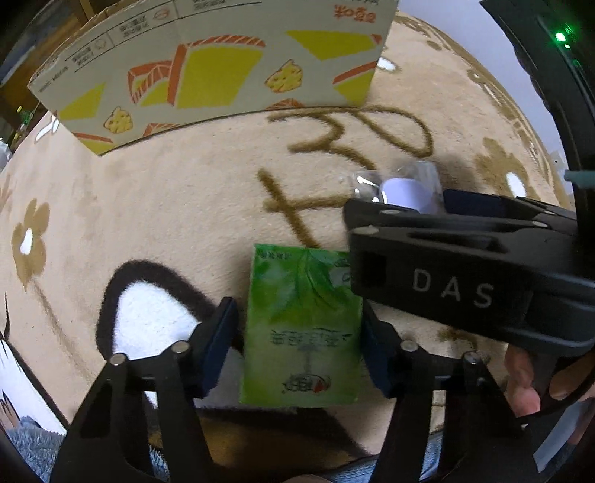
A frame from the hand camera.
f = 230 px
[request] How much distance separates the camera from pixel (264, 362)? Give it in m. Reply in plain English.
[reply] Maybe 0.085 meters.
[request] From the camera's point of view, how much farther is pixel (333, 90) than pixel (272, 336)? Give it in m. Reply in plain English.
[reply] By about 0.045 meters.
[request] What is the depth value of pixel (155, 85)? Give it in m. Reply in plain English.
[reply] About 0.099 meters.
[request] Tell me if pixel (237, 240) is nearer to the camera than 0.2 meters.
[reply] Yes.
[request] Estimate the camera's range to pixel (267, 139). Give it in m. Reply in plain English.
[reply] Roughly 0.145 meters from the viewpoint.
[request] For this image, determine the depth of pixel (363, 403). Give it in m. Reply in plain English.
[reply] Its depth is about 0.112 meters.
